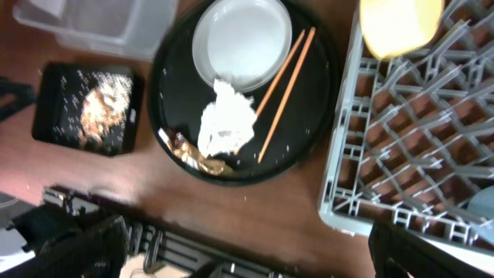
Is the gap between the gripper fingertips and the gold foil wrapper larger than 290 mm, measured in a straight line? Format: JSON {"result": true}
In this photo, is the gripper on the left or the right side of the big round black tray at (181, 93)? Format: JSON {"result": "right"}
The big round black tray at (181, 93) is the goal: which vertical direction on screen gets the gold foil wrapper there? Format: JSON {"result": "up"}
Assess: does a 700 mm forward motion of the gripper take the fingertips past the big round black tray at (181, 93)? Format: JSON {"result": true}
